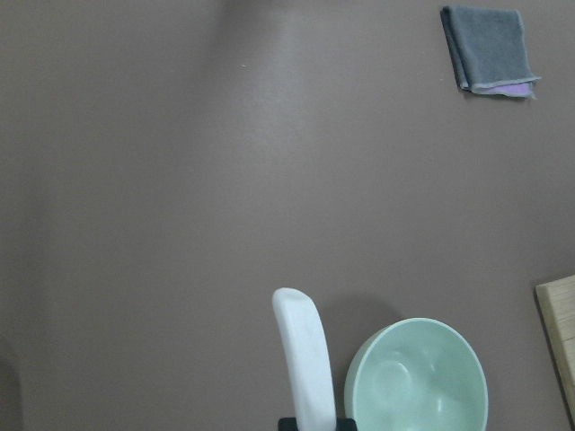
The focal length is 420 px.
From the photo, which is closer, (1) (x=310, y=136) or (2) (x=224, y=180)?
(2) (x=224, y=180)

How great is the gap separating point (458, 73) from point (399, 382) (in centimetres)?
37.4

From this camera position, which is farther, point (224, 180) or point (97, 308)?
point (224, 180)

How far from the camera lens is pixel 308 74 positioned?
451mm

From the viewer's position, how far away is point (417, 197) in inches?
18.17

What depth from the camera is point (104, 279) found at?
0.341m

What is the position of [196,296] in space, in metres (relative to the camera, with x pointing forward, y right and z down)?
(0.361, -0.079, 0.068)

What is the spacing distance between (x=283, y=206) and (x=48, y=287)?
210 millimetres

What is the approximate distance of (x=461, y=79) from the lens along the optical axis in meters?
0.516

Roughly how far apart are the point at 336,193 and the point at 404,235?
88mm

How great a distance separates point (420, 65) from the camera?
508 mm

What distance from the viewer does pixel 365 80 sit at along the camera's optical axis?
474 millimetres

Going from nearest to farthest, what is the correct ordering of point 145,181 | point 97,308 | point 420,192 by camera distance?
point 97,308, point 145,181, point 420,192

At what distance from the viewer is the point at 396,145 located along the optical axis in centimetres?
46.8

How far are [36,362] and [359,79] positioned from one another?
41.1cm

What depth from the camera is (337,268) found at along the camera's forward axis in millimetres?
411

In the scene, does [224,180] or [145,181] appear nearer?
[145,181]

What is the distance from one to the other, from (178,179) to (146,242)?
64 millimetres

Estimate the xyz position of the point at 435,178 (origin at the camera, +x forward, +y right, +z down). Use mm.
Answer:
(476, 168, -45)

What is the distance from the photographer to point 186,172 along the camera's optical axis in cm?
38.3

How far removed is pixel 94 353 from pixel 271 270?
0.160 m

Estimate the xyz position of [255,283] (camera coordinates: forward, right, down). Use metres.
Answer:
(0.381, -0.029, 0.060)

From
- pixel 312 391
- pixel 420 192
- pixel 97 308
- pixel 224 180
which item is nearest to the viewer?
pixel 312 391
